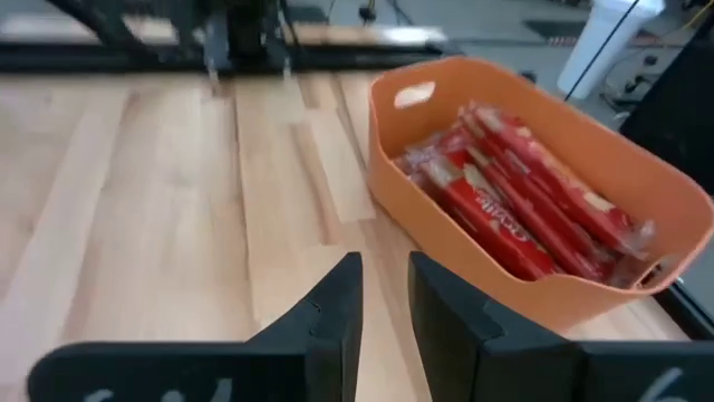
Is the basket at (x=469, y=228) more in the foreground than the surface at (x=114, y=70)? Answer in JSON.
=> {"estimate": true}
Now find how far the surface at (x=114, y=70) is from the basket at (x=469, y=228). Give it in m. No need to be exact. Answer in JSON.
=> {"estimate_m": 0.52}
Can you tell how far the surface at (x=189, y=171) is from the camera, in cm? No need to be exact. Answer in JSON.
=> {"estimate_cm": 40}
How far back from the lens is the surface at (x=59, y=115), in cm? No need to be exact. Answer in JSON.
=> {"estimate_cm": 43}
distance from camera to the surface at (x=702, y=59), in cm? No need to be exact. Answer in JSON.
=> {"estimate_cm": 173}
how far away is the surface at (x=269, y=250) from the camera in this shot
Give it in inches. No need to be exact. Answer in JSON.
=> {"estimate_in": 14}
